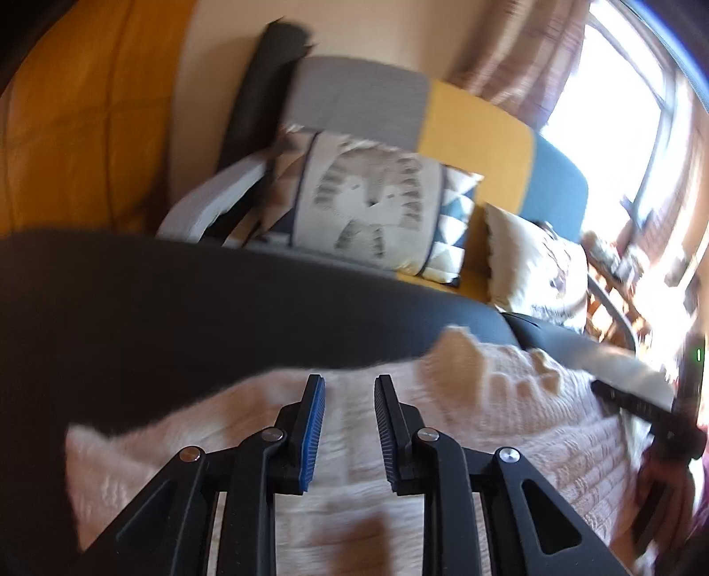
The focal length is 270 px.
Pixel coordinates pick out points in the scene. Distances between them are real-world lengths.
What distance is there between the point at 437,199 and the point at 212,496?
25.88 inches

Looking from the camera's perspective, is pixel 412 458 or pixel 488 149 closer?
pixel 412 458

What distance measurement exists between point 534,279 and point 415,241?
0.367 metres

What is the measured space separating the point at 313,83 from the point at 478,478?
79.6cm

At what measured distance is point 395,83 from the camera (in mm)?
538

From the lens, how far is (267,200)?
1.839 feet

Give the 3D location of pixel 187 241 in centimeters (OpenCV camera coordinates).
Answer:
(-14.9, -6.1, 21.4)

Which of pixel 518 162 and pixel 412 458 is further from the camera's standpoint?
pixel 518 162

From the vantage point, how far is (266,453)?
0.067 m

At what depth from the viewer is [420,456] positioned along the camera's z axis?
0.070 m

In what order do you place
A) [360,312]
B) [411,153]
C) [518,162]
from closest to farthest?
[360,312] < [411,153] < [518,162]

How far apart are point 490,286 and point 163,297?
27.98 inches

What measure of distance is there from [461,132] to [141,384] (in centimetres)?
85.9

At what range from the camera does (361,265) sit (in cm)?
62.6

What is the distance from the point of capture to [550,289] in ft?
2.114

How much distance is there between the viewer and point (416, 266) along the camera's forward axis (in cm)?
64.1

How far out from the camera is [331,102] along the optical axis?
55.5cm

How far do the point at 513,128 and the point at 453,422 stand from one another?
92.3 centimetres

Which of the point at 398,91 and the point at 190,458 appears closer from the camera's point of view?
the point at 190,458

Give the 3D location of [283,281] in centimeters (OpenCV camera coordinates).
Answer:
(-5.0, -2.0, 20.3)

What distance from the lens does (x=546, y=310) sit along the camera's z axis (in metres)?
0.654

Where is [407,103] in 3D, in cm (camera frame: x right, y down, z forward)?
(15.4, -54.7, 56.6)

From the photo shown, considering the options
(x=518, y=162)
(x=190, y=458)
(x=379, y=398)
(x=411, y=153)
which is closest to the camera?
(x=190, y=458)
